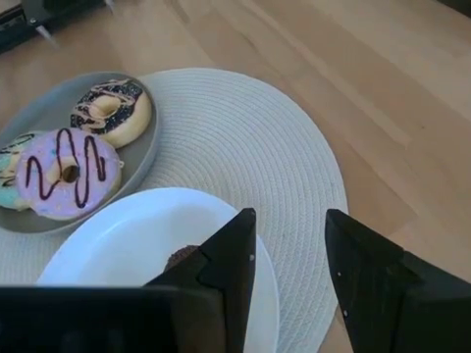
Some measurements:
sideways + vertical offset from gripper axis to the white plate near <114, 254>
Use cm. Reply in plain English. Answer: The gripper should go 13.7 cm to the left and 10.3 cm down.
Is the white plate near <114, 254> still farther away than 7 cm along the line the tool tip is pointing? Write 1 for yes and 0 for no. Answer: 1
